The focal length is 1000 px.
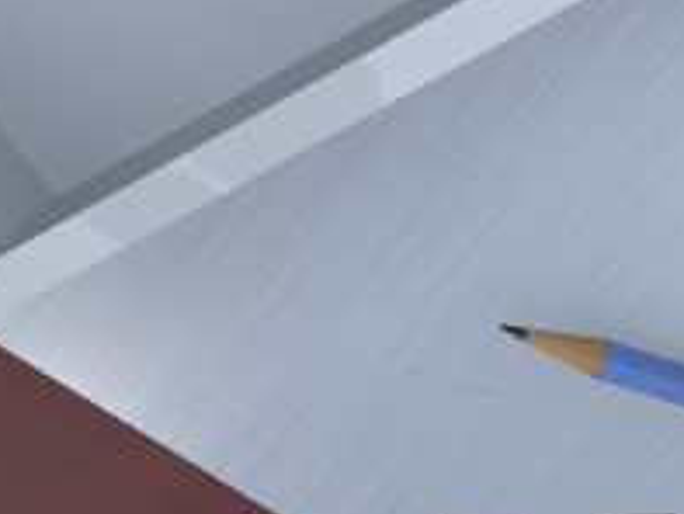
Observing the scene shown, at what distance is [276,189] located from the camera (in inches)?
7.21

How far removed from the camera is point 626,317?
0.598 ft

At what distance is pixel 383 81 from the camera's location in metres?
0.132

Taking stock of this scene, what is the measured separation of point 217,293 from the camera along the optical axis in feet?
0.635

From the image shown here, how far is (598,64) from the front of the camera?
164 mm

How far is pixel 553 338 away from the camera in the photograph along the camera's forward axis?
180 millimetres
